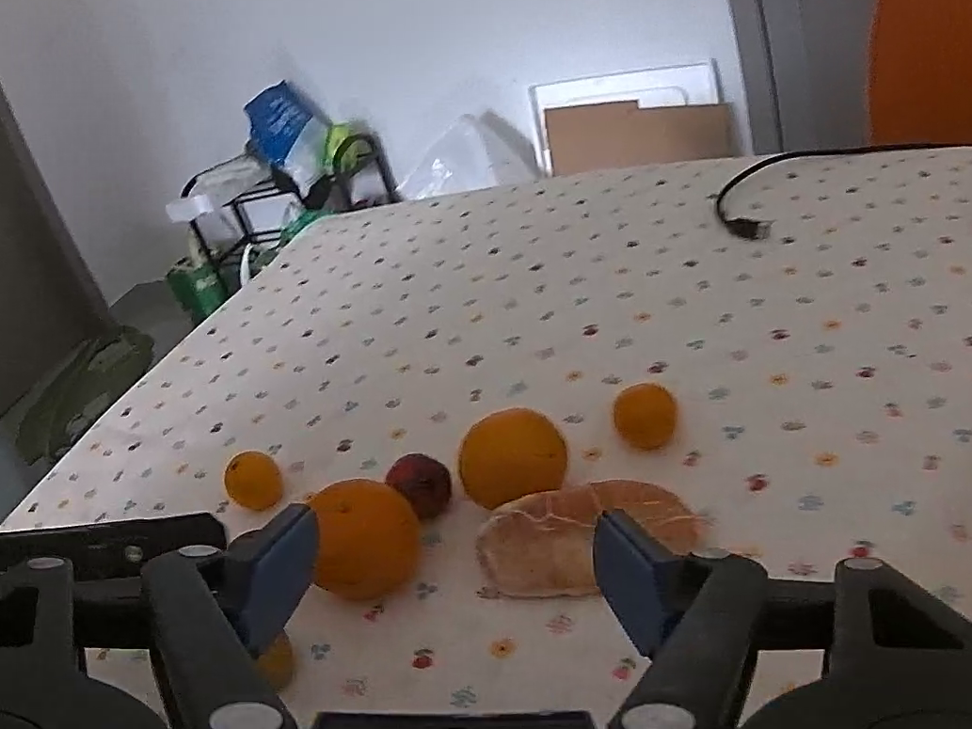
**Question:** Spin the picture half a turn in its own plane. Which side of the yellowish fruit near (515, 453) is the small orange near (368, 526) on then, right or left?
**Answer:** right

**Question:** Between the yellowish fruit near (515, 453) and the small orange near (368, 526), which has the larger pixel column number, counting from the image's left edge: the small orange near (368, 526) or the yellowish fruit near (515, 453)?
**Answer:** the yellowish fruit

